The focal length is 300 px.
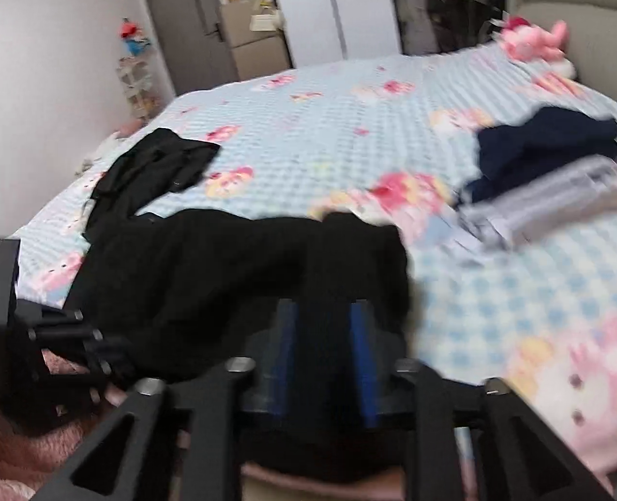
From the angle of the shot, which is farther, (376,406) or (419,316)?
(419,316)

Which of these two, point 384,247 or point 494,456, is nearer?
point 494,456

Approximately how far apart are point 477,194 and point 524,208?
54mm

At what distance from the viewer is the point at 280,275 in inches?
7.45

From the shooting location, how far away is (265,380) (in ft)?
0.248

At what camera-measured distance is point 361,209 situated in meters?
0.332

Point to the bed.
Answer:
(371, 121)

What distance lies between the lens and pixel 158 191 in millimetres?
453

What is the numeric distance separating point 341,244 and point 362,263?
0.71 inches

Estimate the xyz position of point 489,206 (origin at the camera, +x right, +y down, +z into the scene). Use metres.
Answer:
(0.185, -0.043, 0.262)

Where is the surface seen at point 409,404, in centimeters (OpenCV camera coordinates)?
(2.6, 4.0, 6.7)

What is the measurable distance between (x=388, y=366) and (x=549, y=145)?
0.909 ft

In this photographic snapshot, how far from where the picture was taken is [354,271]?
0.548 ft

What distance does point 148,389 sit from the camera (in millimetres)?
66

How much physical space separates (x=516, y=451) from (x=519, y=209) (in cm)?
26.9

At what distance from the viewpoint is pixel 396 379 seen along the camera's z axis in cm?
7.4

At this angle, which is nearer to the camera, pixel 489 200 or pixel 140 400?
pixel 140 400

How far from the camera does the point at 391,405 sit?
6.7cm
